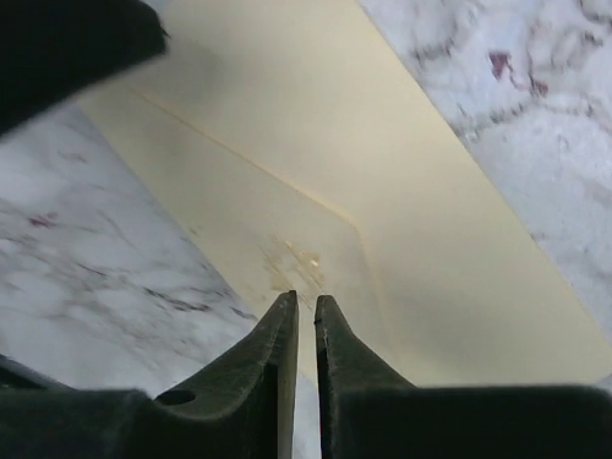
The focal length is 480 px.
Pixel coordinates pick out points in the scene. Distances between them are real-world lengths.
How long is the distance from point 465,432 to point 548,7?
17.7 centimetres

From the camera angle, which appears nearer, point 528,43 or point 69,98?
point 69,98

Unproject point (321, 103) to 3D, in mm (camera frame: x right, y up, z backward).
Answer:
(6, 48, -184)

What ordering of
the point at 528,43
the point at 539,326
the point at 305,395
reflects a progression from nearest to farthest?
the point at 528,43 → the point at 539,326 → the point at 305,395

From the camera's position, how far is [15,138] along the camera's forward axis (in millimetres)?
211

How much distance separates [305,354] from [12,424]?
7.19 inches

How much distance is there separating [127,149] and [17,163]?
0.173ft

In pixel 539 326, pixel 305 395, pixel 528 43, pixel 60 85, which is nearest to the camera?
pixel 60 85

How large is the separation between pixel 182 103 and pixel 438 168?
4.09 inches

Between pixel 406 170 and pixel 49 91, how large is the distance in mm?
121

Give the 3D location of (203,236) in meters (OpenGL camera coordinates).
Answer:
(-0.043, -0.003, -0.206)

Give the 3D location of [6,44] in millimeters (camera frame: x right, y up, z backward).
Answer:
(-67, 41, -110)

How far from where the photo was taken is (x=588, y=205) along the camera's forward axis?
176 millimetres

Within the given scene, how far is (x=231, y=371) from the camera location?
89mm

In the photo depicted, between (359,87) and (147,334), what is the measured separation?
0.144m

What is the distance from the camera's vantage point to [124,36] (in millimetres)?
133

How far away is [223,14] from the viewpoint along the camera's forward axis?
0.184 metres

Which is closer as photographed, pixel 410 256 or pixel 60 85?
pixel 60 85

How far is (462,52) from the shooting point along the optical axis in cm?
17.2

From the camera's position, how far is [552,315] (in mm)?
187

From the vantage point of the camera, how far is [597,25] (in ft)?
0.533

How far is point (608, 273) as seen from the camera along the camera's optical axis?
0.591ft

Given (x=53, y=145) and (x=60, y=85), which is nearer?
(x=60, y=85)
